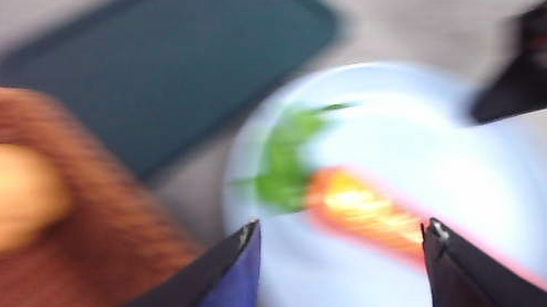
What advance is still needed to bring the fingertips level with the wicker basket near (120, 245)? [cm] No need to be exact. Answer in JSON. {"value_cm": 15}
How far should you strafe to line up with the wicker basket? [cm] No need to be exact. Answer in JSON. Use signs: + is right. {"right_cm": -13}
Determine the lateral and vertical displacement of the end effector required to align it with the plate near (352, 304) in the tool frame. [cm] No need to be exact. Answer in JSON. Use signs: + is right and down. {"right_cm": 0, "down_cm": 15}
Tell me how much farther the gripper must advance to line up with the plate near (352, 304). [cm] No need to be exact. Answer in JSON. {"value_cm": 16}
